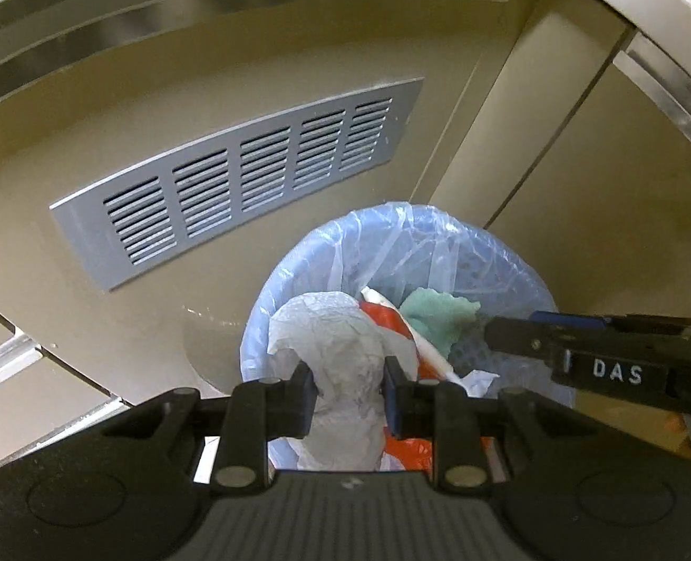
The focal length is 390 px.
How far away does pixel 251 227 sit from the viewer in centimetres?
25.9

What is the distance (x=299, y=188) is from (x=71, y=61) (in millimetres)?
172

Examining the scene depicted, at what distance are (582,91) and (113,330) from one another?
38.3 centimetres

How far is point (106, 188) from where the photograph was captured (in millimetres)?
150

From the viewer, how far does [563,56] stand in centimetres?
22.5

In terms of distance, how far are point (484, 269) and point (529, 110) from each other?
14.1 cm

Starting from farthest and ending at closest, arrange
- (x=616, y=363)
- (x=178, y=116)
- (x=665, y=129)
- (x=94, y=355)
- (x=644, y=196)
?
(x=94, y=355) → (x=644, y=196) → (x=665, y=129) → (x=178, y=116) → (x=616, y=363)

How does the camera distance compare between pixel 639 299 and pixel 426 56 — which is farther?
pixel 639 299

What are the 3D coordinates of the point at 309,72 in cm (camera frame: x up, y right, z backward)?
(10.1, -1.8, -17.2)

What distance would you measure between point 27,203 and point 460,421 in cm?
17.6

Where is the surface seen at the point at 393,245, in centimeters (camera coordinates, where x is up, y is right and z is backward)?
(2.9, 3.9, -31.6)

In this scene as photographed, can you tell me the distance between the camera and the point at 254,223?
25.7 centimetres

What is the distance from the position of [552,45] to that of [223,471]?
0.322 meters

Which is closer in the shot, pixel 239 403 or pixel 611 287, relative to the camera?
pixel 239 403

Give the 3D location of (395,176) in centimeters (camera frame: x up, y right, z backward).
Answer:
(8.9, 4.2, -32.5)

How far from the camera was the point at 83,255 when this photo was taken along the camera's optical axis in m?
0.171

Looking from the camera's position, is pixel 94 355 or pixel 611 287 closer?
pixel 94 355

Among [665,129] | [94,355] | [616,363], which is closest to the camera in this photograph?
[616,363]

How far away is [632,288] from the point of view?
0.267 m

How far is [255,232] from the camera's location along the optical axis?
266 mm

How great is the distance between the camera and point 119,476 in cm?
5.5

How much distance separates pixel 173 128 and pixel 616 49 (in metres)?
0.281

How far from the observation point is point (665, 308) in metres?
0.244
